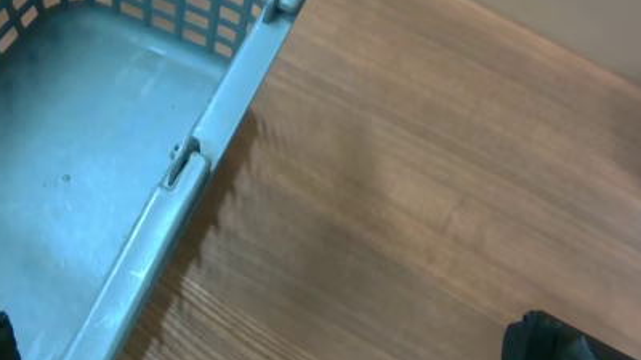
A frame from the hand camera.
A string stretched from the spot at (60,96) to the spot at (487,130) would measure 18.1 inches.
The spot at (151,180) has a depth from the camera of 18.7 inches.
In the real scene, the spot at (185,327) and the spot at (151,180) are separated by 5.4 inches, point to point.
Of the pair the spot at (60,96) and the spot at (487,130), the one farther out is the spot at (487,130).
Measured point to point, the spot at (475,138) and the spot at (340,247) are 8.3 inches apart.
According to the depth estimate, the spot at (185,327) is 17.3 inches from the camera.
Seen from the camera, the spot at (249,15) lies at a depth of 17.7 inches.
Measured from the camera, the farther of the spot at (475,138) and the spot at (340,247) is the spot at (475,138).
